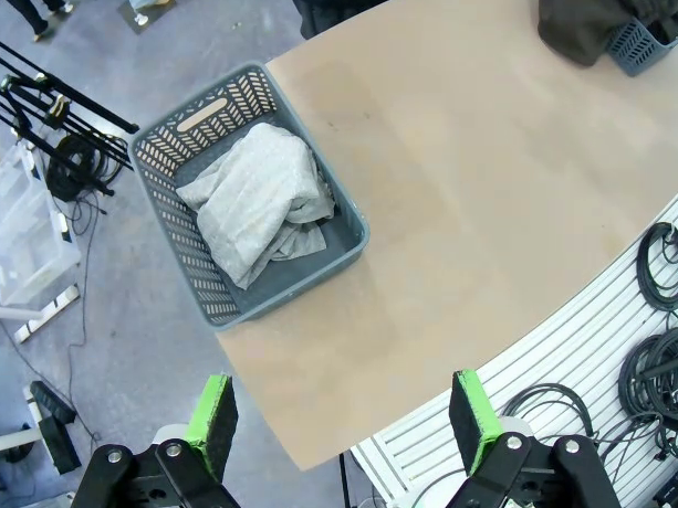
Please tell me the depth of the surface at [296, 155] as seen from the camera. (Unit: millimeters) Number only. 466
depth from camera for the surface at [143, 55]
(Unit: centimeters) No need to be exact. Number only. 171
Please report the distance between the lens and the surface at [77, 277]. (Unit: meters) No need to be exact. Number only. 1.56
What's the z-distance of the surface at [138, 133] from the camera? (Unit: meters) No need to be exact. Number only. 0.49
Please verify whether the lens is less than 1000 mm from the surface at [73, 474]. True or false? False
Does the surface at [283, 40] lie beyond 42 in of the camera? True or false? True
